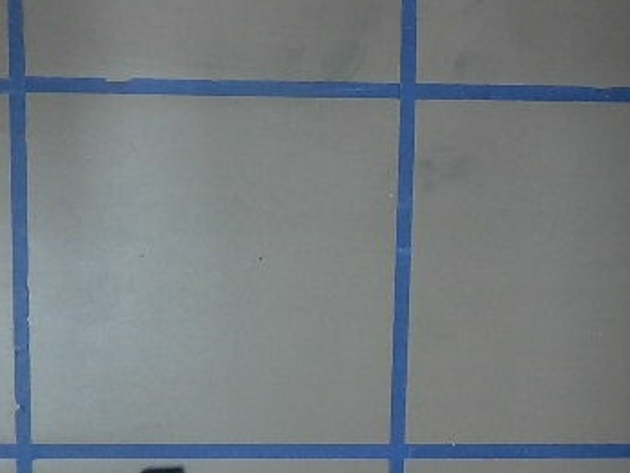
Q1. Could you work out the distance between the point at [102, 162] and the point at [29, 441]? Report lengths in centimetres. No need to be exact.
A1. 19

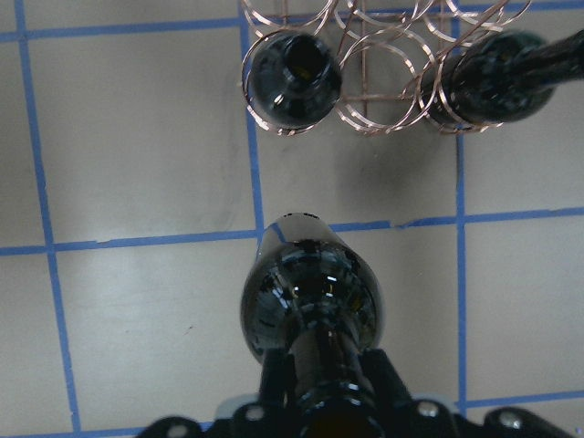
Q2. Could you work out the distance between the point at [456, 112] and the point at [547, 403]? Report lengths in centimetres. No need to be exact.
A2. 41

